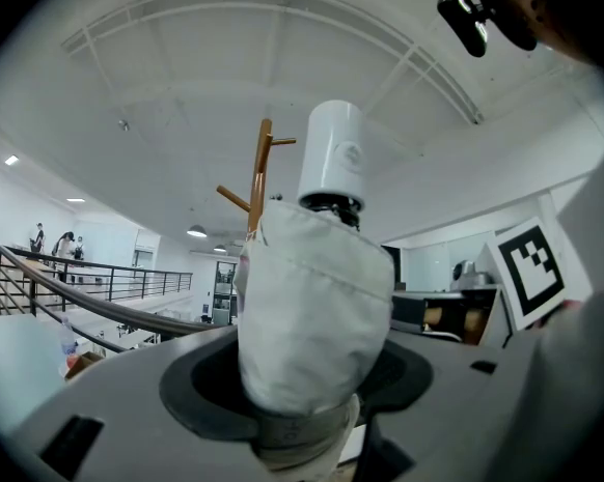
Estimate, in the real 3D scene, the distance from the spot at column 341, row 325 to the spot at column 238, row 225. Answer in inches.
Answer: It's about 251 inches.
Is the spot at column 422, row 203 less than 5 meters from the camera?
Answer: yes
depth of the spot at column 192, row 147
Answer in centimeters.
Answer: 251 centimeters.
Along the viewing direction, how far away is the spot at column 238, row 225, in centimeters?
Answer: It's 587 centimeters away.
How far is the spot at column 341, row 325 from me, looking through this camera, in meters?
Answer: Approximately 0.07 meters.
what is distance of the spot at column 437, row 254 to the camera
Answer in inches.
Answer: Looks like 146 inches.
